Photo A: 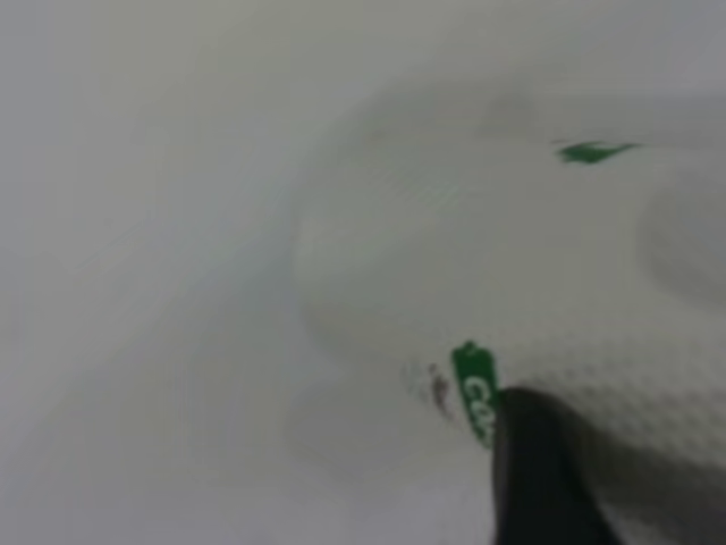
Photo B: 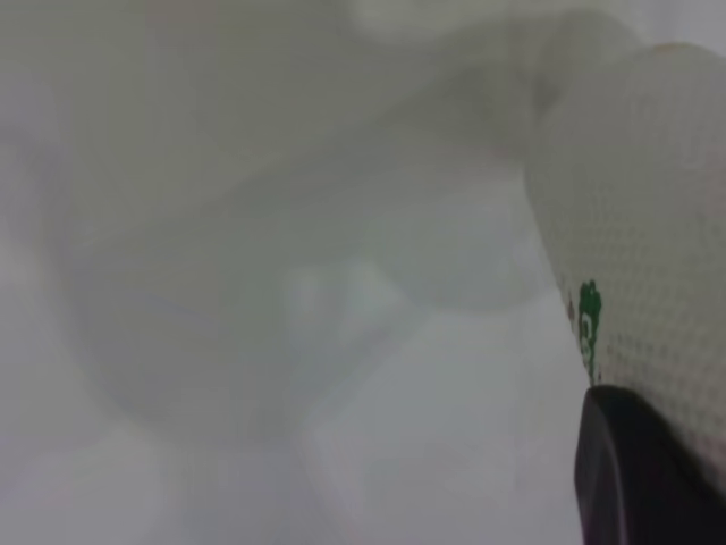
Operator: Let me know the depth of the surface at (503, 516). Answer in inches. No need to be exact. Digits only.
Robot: 13
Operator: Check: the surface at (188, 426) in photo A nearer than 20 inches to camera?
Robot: Yes.
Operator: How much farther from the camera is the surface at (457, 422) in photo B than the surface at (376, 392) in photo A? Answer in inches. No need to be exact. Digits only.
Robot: 2
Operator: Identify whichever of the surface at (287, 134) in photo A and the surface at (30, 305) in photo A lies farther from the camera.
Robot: surface at (30, 305) in photo A
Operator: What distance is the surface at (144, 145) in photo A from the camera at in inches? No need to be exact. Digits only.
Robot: 11
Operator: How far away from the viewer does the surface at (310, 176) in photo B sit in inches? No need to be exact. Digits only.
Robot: 9
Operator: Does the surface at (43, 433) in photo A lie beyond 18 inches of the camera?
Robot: No.
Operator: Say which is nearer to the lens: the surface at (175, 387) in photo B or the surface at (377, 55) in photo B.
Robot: surface at (377, 55) in photo B
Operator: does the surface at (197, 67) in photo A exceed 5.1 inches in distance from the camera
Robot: Yes.
